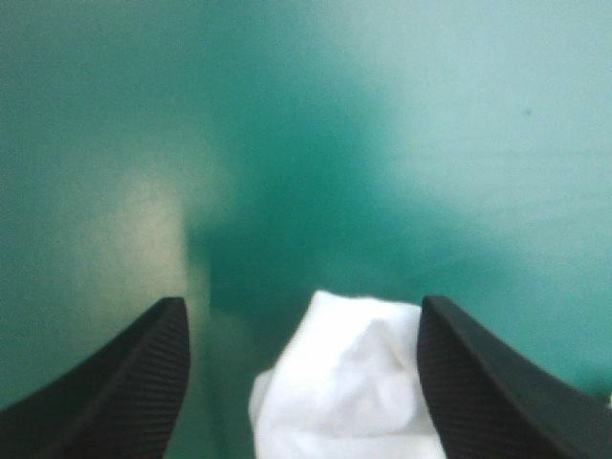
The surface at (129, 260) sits 14.2 centimeters from the camera.
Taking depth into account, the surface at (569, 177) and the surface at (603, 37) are 3.5 centimeters apart.
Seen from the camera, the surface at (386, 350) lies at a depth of 12.3 centimeters.
